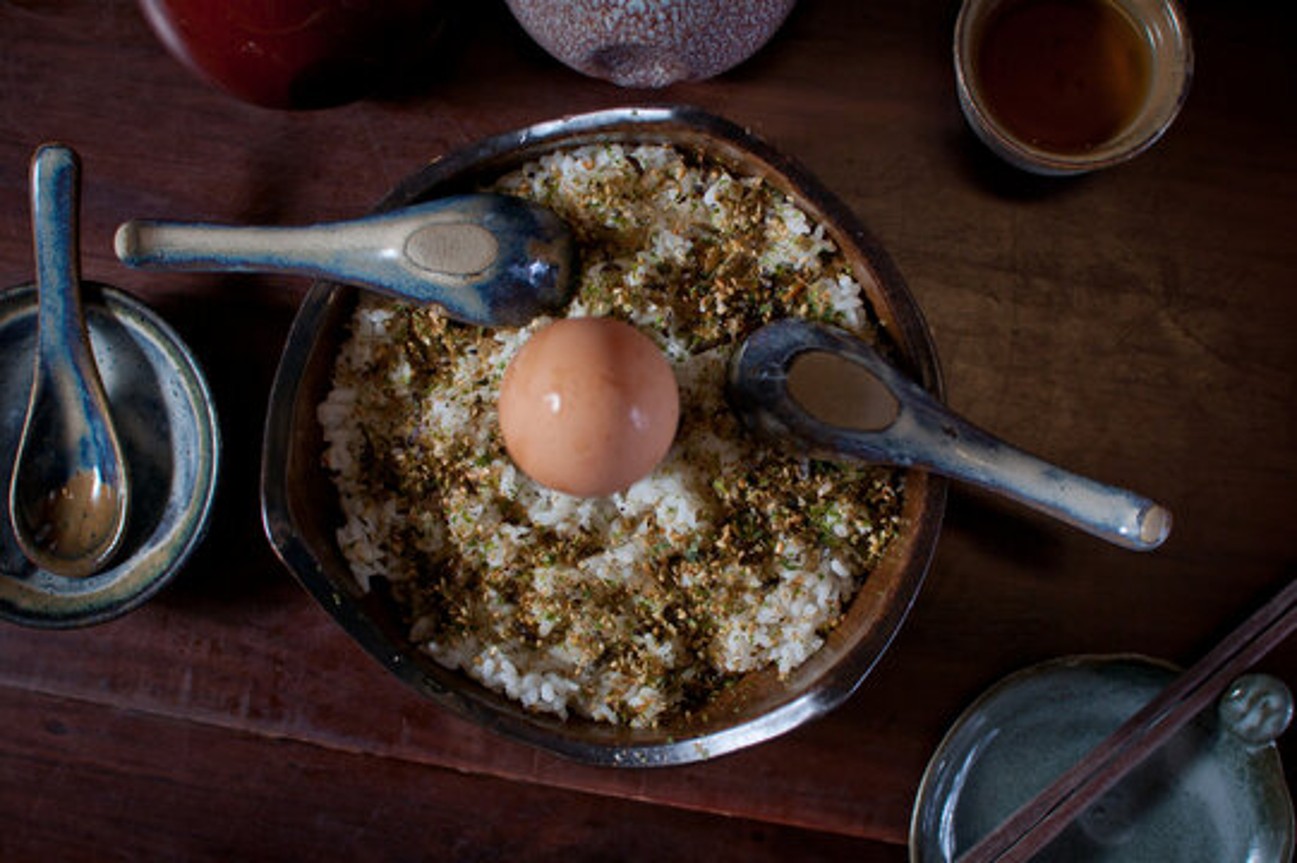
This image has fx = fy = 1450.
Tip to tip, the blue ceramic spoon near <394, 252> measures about 11.9 cm.
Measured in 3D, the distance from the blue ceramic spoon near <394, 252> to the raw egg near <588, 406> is 6.7 cm.
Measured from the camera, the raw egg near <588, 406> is 35.8 cm away.
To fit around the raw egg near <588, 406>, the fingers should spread 4.5 cm.
